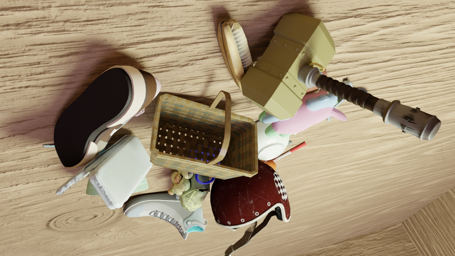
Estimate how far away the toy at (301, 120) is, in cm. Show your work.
Edges: (259, 123), (337, 102)
Physical span across the view: about 20.0 cm
Span in the image = sqrt((337 - 259)^2 + (123 - 102)^2) = 81 px
Focal length: about 330 px
Distance = focal length * physical span / span in the image = 330 * 20.0 / 81 = 81.5 cm
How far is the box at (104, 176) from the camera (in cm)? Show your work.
Edges: (58, 194), (130, 135)
Physical span across the view: about 20.3 cm
Span in the image = sqrt((130 - 58)^2 + (194 - 135)^2) = 93 px
Distance = focal length * physical span / span in the image = 330 * 20.3 / 93 = 72.0 cm
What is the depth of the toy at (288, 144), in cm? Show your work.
Edges: (266, 160), (291, 140)
Physical span across the view: about 10.3 cm
Span in the image = sqrt((291 - 266)^2 + (160 - 140)^2) = 32 px
Distance = focal length * physical span / span in the image = 330 * 10.3 / 32 = 106.2 cm
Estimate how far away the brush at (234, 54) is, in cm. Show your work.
Edges: (218, 23), (241, 89)
Physical span across the view: about 14.0 cm
Span in the image = sqrt((241 - 218)^2 + (89 - 23)^2) = 70 px
Distance = focal length * physical span / span in the image = 330 * 14.0 / 70 = 66.0 cm
